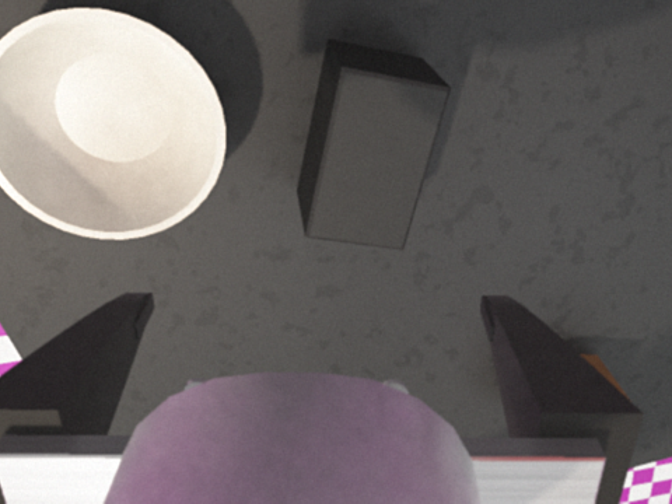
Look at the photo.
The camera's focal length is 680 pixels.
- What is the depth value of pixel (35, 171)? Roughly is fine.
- approximately 27 cm
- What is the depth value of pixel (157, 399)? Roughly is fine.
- approximately 35 cm
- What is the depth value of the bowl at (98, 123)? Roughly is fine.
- approximately 27 cm
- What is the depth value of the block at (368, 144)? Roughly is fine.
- approximately 25 cm
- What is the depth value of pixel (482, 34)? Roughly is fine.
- approximately 28 cm
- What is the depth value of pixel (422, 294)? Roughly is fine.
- approximately 34 cm
